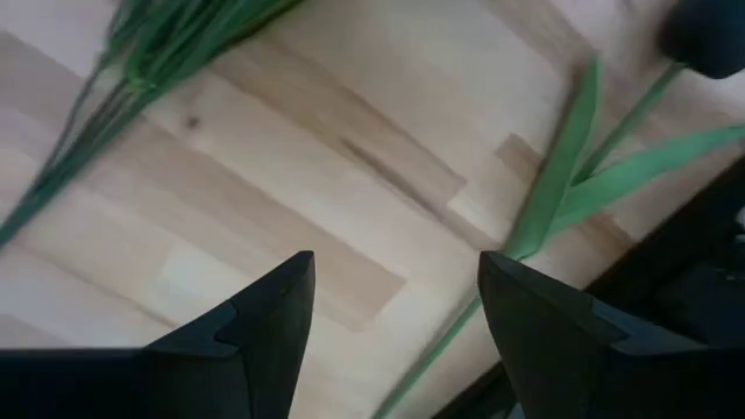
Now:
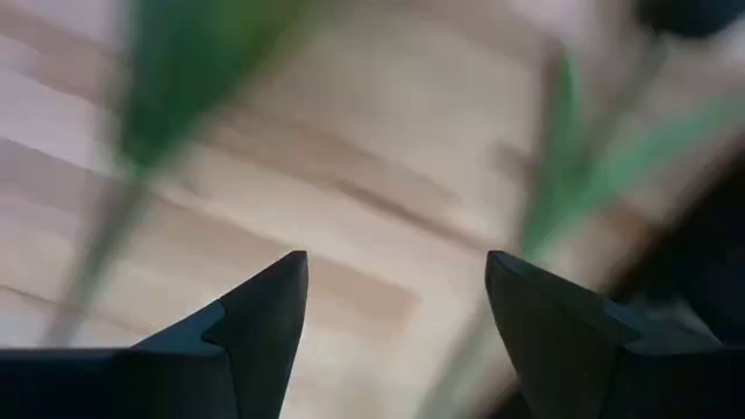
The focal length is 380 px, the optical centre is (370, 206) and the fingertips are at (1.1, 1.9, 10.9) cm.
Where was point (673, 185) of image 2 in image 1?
[654, 209]
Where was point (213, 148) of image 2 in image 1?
[225, 79]
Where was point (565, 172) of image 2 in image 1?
[570, 178]
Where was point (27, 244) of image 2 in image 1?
out of view
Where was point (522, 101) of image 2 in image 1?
[544, 103]
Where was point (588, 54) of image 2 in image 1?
[613, 69]
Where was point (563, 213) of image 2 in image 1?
[560, 218]
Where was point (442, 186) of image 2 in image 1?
[454, 173]
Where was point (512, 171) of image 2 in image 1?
[521, 170]
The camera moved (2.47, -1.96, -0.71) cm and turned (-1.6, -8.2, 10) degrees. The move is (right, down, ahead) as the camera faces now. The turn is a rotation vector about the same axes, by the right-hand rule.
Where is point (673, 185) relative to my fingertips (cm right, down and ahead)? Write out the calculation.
Match in image 1: (654, 209)
Lens distortion: small
Corrected for the turn = (654, 209) rotated by (1.6, 8.2, -10) degrees = (745, 137)
Parallax in x = 745 - 673 = 72 px
Pixels from centre = 745 - 370 = 375 px
Depth = (focal length * move right - pixels from centre * move ahead) / parallax = (380 * 2.47 - 375 * (-0.71)) / 72 = (938.6 - (-266.25)) / 72 = 1204.85 / 72 = 16.7 cm
Right of the camera ~ 13.5 cm
Down from the camera ~ -0.9 cm
From the fingertips = (right, down, depth) - fingertips = (13.5, -0.9, 16.7) - (1.1, 1.9, 10.9) = (12.4, -2.8, 5.8) cm
Would closing now pinch that exact spot? no
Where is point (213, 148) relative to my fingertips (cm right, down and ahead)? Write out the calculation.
Match in image 1: (225, 79)
Lens distortion: small
Corrected for the turn = (225, 79) rotated by (1.6, 8.2, -10) degrees = (264, 95)
Parallax in y = 95 - 148 = -53 px
Pixels from centre = 95 - 206 = -111 px
Depth = (focal length * move down - pixels from centre * move ahead) / parallax = (380 * (-1.96) - (-111) * (-0.71)) / (-53) = (-744.8 - 78.81) / (-53) = -823.61 / (-53) = 15.5 cm
Right of the camera = (x - centre x) * depth / focal length = (213 - 370) * 15.5 / 380 = -6.4 cm
Down from the camera = (y - centre y) * depth / focal length = (148 - 206) * 15.5 / 380 = -2.4 cm
From the fingertips = (right, down, depth) - fingertips = (-6.4, -2.4, 15.5) - (1.1, 1.9, 10.9) = (-7.5, -4.3, 4.6) cm
Would closing now pinch that exact spot? no
